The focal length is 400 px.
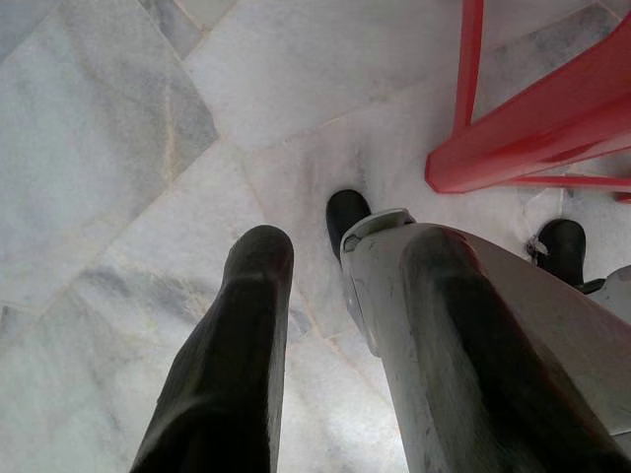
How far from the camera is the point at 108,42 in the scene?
628 mm

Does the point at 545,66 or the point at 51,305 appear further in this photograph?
the point at 51,305

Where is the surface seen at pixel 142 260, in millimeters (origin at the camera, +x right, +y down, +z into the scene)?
(-292, 42, 657)

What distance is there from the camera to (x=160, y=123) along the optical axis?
0.63 m

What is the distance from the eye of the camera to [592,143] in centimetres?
27.6

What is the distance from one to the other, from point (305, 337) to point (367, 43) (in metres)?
0.47

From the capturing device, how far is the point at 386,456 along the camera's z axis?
66.2 cm

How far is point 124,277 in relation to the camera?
0.66 m

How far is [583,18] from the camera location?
591 millimetres

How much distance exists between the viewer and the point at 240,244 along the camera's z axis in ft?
0.30

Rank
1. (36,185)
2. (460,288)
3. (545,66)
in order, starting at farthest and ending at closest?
(36,185) > (545,66) > (460,288)

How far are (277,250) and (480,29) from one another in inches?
19.68

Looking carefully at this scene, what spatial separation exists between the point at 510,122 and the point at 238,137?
40.2cm

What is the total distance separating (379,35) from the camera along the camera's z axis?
0.60 metres

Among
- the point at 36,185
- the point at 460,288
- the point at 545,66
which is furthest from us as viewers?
the point at 36,185

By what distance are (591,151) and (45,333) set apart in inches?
31.85

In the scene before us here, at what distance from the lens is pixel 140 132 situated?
637mm

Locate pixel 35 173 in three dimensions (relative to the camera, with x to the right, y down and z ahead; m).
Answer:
(-0.468, -0.101, 0.655)

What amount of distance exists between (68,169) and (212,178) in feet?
0.79

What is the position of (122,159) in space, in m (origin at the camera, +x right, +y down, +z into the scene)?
(-0.318, -0.123, 0.642)

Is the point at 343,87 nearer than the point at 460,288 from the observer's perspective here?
No

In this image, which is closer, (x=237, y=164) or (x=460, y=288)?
(x=460, y=288)

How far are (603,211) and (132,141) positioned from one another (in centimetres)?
74.7
